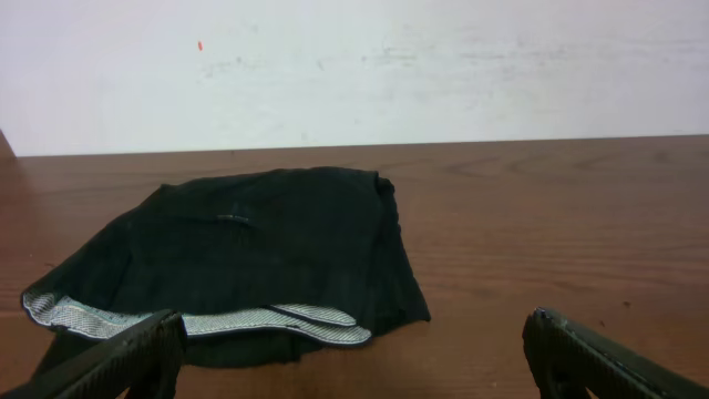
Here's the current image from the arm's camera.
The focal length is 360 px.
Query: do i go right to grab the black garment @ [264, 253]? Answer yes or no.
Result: No
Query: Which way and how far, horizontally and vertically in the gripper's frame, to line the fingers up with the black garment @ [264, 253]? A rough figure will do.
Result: Left 7 cm; down 9 cm.
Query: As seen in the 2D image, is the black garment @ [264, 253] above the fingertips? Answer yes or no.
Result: Yes.
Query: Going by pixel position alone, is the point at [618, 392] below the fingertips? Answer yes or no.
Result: Yes.
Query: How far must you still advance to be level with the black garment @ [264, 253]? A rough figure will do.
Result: 17 cm.
